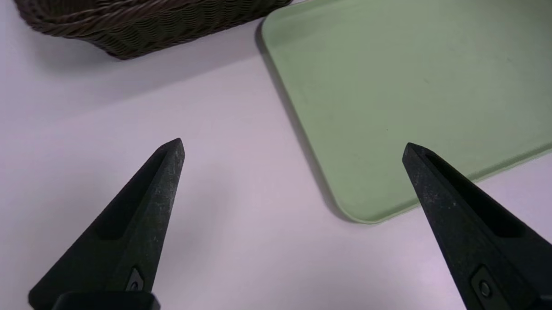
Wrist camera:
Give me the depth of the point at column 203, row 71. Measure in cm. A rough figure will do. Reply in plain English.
The camera is separated from the point at column 203, row 71 by 34 cm.
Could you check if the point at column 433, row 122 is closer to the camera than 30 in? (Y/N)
Y.
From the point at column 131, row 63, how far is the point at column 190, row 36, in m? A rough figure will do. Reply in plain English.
The distance separating the point at column 131, row 63 and the point at column 190, row 36 is roughly 0.08 m.
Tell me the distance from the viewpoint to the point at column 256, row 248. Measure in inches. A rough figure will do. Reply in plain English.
The distance between the lens and the point at column 256, row 248 is 11 in.
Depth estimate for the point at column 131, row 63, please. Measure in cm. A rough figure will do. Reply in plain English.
The point at column 131, row 63 is at a depth of 34 cm.
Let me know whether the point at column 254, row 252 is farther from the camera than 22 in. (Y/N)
N.
